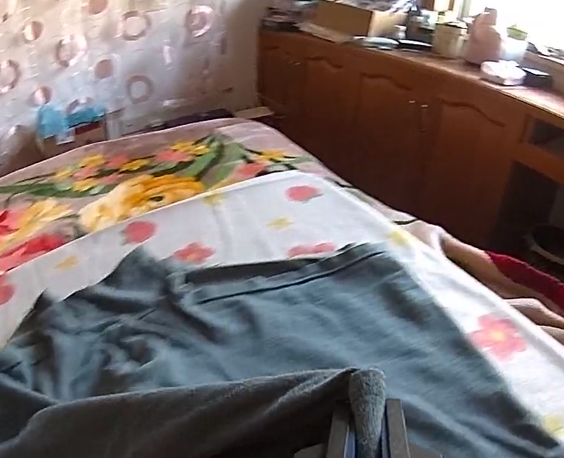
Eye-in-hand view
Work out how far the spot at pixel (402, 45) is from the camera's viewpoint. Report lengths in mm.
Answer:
About 1524 millimetres
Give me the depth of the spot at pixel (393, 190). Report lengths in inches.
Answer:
About 60 inches
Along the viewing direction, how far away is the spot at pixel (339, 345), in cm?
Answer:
About 27 centimetres
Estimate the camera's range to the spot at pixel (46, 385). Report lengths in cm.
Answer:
About 23 centimetres
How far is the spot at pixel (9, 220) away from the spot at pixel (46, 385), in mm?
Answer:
About 888 millimetres
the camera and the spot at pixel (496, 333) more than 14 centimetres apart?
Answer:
Yes
